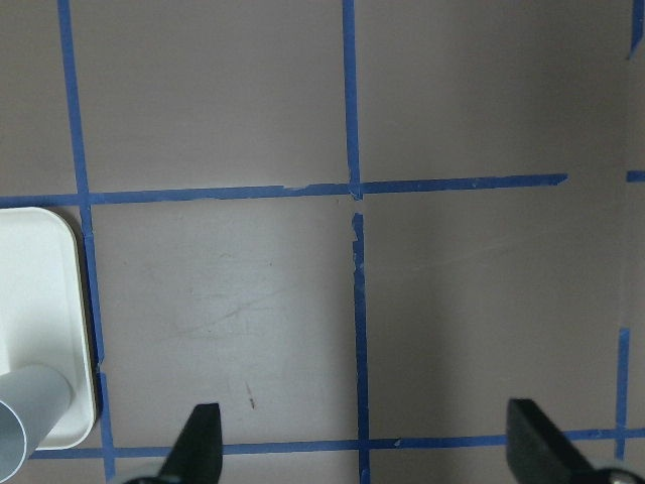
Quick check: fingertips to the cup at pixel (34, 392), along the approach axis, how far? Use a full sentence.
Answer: Along the gripper's pointing direction, the cup at pixel (34, 392) lies ahead of the fingertips by 213 millimetres.
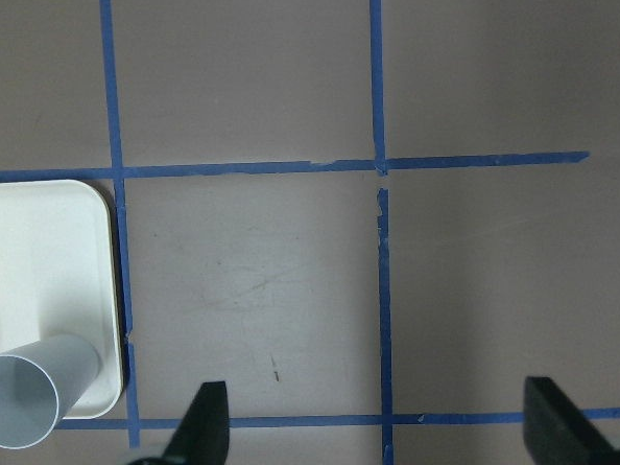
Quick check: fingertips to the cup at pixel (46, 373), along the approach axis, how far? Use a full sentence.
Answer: Along the gripper's pointing direction, the cup at pixel (46, 373) lies ahead of the fingertips by 203 millimetres.
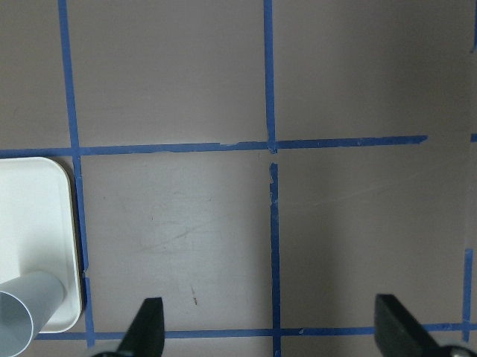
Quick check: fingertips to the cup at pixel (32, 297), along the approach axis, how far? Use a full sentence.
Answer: Along the gripper's pointing direction, the cup at pixel (32, 297) lies ahead of the fingertips by 204 millimetres.
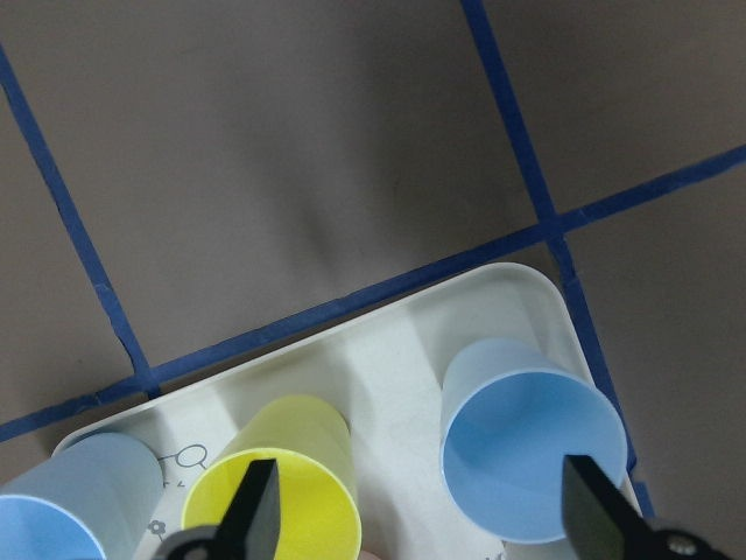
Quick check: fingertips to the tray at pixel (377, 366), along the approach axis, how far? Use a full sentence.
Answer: Along the gripper's pointing direction, the tray at pixel (377, 366) lies ahead of the fingertips by 142 millimetres.
